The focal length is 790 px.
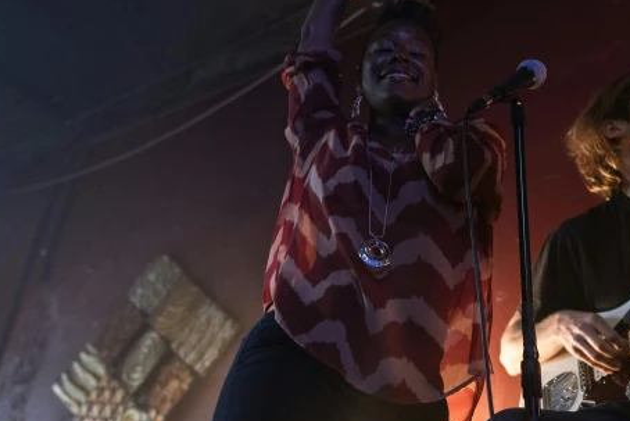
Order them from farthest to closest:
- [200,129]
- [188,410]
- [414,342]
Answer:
[200,129]
[188,410]
[414,342]

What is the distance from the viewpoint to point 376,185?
167 centimetres

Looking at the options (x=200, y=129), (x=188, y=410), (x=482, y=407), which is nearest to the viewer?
(x=482, y=407)

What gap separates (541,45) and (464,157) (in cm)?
169

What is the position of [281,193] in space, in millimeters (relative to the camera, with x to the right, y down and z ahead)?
(-146, -74, 3502)

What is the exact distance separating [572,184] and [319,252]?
4.37 feet

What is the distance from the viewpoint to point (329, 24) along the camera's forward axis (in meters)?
2.00

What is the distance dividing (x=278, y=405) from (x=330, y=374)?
129mm

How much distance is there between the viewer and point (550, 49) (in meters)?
2.94

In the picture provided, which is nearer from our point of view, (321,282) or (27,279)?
(321,282)

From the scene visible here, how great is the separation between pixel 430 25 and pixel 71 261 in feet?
8.57

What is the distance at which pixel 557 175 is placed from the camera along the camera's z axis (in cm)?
264

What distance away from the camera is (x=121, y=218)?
408 centimetres

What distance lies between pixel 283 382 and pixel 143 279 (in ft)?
7.87

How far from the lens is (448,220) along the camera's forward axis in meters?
1.64

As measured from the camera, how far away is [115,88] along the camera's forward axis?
4584 millimetres

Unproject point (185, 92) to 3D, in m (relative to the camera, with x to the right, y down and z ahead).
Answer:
(-0.68, -0.63, 4.27)

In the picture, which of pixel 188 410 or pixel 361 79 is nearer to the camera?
pixel 361 79

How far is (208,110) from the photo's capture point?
411 cm

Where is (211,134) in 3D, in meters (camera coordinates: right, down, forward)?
(-0.51, -0.38, 4.03)

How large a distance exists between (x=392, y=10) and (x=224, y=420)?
1.28m

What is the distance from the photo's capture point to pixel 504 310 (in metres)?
2.54

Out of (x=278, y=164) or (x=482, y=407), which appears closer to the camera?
(x=482, y=407)
